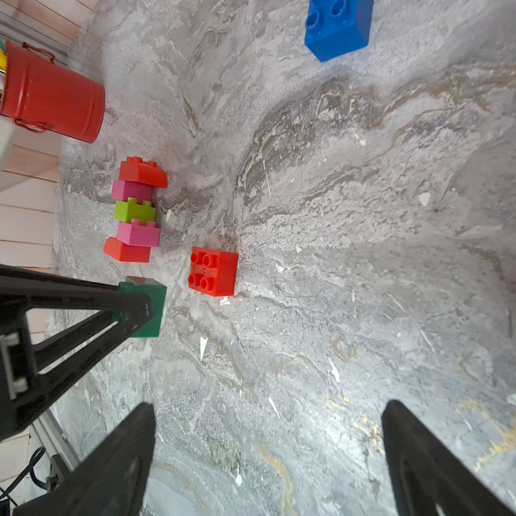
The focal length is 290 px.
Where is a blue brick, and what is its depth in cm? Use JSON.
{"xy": [337, 24], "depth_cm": 15.9}
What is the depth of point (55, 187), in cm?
63.6
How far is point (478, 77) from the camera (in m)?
0.130
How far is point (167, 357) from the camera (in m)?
0.291
